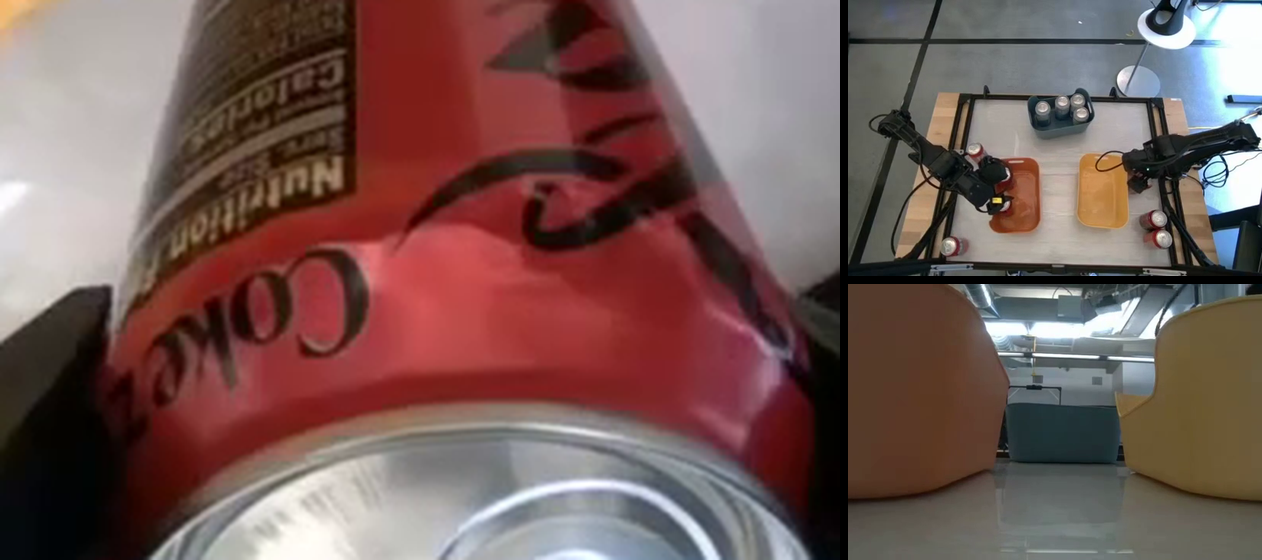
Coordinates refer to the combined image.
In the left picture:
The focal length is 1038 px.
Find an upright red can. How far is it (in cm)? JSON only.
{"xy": [446, 428], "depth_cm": 6.9}
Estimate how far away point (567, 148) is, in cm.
8.2
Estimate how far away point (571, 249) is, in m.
0.07
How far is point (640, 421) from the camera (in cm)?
7.0
